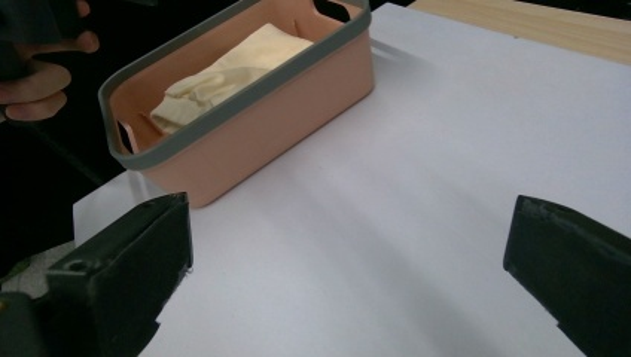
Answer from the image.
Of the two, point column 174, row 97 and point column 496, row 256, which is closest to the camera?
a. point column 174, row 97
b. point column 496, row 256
b
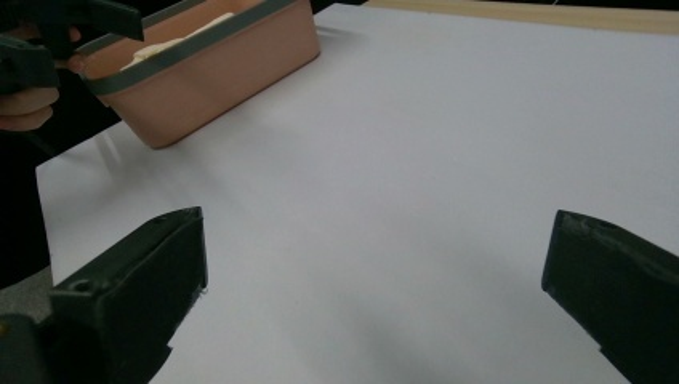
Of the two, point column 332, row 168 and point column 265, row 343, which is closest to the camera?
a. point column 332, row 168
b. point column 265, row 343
b
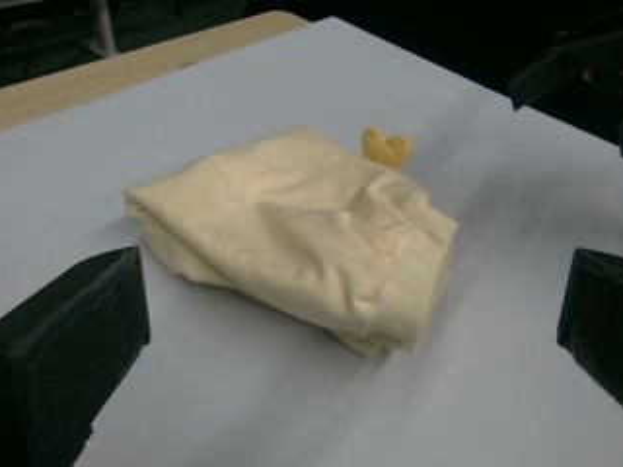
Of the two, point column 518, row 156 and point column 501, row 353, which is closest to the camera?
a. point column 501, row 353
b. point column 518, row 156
a
